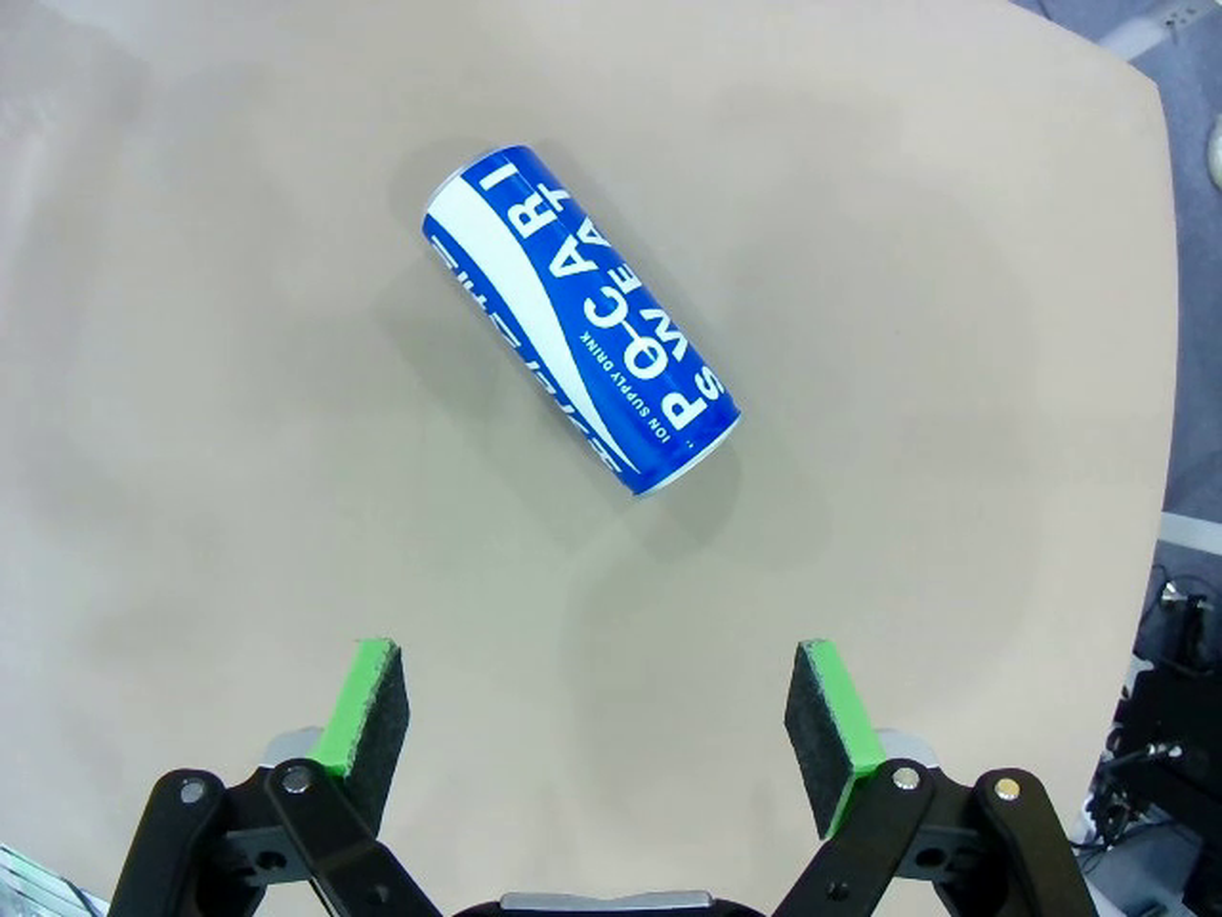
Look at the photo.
The width across the blue Pocari Sweat can works out to 51 mm.
